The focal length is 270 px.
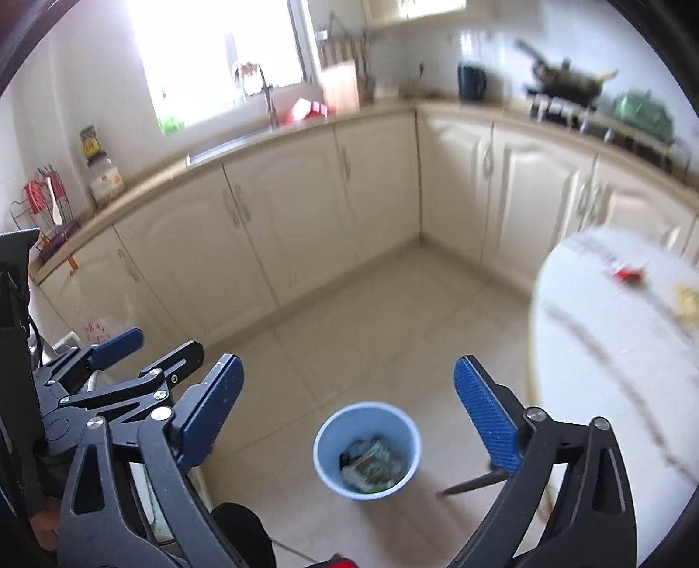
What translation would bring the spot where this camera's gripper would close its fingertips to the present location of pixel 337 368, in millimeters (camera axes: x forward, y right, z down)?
(913, -39, 312)

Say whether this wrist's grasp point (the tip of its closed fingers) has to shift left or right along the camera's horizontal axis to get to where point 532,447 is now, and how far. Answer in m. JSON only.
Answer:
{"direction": "right", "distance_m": 0.050}

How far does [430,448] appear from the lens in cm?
73.3

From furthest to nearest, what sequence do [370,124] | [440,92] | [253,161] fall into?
[440,92] → [370,124] → [253,161]

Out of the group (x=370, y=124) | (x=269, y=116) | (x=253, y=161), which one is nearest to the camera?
(x=253, y=161)

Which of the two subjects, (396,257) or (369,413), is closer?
(369,413)

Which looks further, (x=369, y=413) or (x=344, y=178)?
(x=344, y=178)

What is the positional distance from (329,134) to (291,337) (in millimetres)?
869

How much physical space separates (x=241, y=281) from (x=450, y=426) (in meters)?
0.946

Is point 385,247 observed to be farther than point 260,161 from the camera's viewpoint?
Yes

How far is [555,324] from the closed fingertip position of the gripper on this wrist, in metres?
0.195

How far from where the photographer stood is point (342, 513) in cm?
59.8

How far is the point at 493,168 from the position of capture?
887mm

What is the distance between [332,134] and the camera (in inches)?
36.11

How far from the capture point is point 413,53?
4.317 ft

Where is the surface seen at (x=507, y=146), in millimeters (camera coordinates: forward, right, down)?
(777, 595, -498)

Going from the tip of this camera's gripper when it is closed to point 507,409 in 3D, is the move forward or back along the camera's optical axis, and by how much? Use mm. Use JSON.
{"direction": "back", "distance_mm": 60}

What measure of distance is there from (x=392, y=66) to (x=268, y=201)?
1.385 m

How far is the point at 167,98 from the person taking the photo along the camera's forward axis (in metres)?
0.942

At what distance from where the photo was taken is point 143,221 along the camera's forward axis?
67.3 centimetres

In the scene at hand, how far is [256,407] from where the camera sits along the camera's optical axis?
3.029 feet

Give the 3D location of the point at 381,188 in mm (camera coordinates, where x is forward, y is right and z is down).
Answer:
(1185, 160, -426)

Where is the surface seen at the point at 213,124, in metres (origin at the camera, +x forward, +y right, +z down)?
(1.079, -0.673, -0.793)

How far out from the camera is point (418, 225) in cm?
147.9

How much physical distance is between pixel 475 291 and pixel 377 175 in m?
0.733

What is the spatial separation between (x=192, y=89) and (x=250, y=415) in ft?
5.315

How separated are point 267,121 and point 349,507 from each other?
168.5 cm
